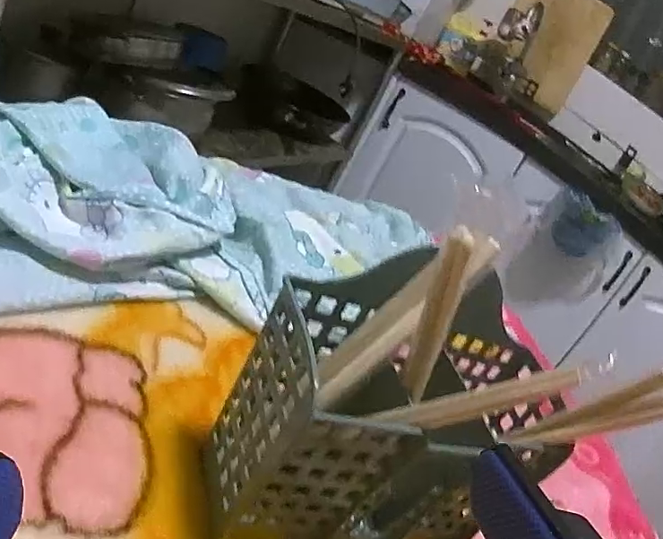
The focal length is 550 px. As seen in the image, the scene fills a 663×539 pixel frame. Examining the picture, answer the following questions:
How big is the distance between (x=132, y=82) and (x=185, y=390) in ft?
2.171

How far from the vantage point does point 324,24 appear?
4.909 ft

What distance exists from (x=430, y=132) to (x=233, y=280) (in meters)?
1.178

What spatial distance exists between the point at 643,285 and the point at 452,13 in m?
1.140

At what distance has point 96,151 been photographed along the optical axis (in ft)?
1.407

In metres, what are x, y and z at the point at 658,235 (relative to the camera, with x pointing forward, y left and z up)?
(1.259, -0.857, 0.102)

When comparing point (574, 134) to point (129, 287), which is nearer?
point (129, 287)

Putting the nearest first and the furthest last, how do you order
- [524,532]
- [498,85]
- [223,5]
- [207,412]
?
[524,532], [207,412], [223,5], [498,85]

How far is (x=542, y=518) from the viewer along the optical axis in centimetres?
8.4

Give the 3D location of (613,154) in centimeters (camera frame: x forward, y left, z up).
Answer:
(173.5, -99.8, 40.8)

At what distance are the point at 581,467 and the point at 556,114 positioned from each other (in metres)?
1.589

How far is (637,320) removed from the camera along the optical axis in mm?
1322

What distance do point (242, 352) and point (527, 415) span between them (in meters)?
0.195

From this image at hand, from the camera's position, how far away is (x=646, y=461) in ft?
4.532

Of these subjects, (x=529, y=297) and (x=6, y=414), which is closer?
(x=6, y=414)

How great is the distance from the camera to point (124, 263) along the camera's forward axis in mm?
358

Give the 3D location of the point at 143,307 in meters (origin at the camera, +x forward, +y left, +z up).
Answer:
(0.364, 0.128, -0.025)

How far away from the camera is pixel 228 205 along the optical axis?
460 mm

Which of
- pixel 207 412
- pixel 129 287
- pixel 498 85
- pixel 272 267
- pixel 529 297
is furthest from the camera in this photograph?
pixel 498 85

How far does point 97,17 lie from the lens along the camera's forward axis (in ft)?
2.889

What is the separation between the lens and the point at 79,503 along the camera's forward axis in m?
0.224

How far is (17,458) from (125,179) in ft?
0.787

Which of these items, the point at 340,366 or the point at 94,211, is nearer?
the point at 340,366
